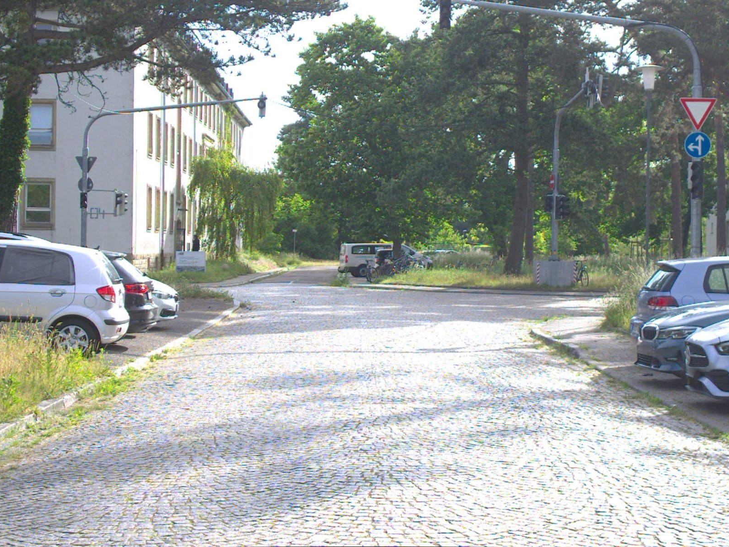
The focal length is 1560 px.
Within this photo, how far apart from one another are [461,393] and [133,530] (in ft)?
28.6

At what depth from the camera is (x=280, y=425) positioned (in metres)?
13.5

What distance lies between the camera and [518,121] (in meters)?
62.4

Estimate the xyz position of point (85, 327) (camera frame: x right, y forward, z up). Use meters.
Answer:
(-3.50, 19.55, -0.68)

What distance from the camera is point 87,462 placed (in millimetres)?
11315

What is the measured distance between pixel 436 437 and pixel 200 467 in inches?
98.4

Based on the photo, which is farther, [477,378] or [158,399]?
[477,378]

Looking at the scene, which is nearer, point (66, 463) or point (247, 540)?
point (247, 540)

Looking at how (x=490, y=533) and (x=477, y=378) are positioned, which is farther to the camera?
(x=477, y=378)

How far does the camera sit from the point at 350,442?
1230 centimetres

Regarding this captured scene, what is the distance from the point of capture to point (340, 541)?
8.27 m

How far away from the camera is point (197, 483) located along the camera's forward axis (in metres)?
10.2

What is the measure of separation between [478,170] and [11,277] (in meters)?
42.4

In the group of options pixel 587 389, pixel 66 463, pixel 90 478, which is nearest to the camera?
pixel 90 478

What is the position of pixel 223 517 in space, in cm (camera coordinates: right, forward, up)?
(-81, 891, -138)

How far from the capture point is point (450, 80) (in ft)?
210

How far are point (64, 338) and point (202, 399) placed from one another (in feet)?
6.74

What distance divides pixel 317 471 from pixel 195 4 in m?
26.7

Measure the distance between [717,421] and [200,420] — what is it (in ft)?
16.4

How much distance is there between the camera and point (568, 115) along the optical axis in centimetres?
6147

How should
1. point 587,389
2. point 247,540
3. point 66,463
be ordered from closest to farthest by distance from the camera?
point 247,540 → point 66,463 → point 587,389

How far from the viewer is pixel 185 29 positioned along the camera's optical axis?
3894 centimetres

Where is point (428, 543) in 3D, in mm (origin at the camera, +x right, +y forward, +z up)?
(332, 8165, -1401)
